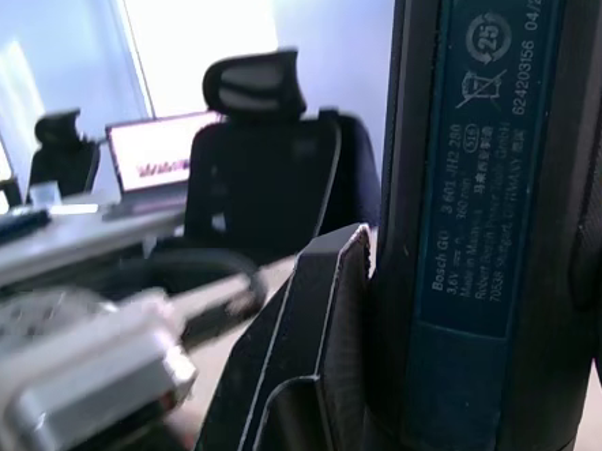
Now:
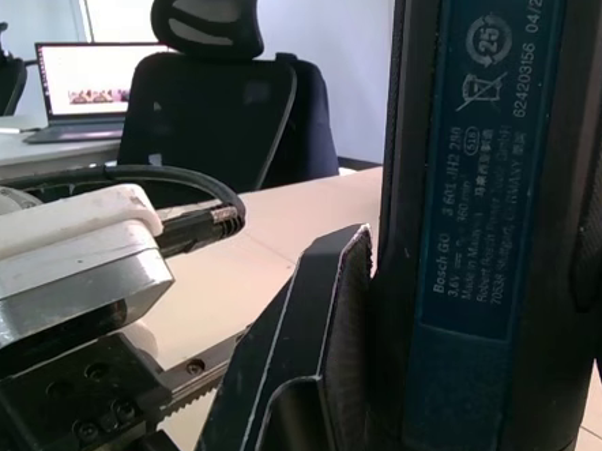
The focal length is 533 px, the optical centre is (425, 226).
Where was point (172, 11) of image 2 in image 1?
[221, 83]
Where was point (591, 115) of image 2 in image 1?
on the gripper
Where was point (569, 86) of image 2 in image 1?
on the gripper
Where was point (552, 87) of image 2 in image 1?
on the gripper
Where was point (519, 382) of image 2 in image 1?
on the gripper
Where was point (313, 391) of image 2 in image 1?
on the gripper
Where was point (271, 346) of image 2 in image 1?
on the gripper
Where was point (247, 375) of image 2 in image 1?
on the gripper
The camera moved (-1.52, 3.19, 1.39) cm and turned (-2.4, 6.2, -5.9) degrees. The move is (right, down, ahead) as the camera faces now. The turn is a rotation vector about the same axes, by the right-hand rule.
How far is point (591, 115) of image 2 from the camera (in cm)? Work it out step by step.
Same point in image 1: it moves with the camera, so can't triangulate
Estimated depth ≈ 6.9 cm
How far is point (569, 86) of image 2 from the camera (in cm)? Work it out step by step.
Same point in image 1: it moves with the camera, so can't triangulate
Estimated depth ≈ 6.7 cm
